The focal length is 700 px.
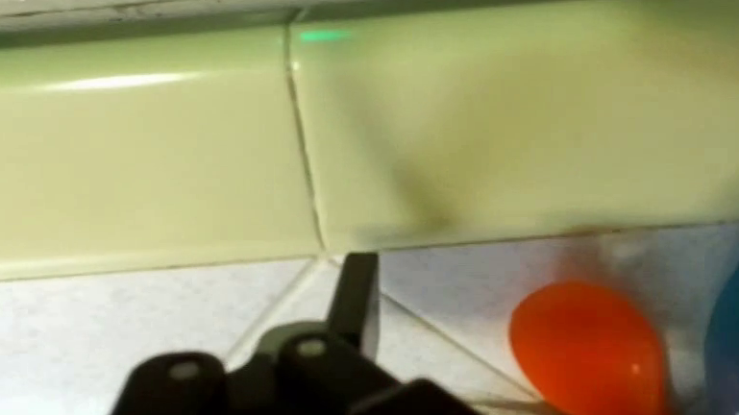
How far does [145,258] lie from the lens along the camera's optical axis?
175mm

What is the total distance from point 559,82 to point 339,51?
4.7 cm

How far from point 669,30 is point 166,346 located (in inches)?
5.74

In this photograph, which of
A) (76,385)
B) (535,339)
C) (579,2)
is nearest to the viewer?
(579,2)

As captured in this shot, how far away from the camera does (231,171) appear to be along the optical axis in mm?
162

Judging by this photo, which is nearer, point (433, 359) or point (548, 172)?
point (548, 172)

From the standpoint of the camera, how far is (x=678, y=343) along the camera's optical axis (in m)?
0.180

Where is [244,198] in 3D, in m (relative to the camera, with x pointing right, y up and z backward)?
(-0.028, 0.002, -0.165)

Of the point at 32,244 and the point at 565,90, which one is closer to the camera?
the point at 565,90

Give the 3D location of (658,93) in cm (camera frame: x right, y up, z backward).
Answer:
(6.2, 2.4, -14.6)

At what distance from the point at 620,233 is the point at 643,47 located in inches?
1.84

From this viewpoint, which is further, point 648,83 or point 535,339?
point 535,339

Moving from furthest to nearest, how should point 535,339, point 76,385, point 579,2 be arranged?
point 76,385, point 535,339, point 579,2

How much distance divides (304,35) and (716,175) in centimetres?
9.7

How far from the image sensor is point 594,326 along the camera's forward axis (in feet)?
0.559

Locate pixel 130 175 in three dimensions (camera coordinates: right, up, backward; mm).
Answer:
(-53, 7, -164)

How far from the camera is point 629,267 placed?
17.1 cm

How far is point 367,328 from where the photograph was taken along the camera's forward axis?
0.440ft

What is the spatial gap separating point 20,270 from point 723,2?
6.78 inches

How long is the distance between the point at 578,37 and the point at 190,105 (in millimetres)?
83

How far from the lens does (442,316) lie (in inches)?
7.16

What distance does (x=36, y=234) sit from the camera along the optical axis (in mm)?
174

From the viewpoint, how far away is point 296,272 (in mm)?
179
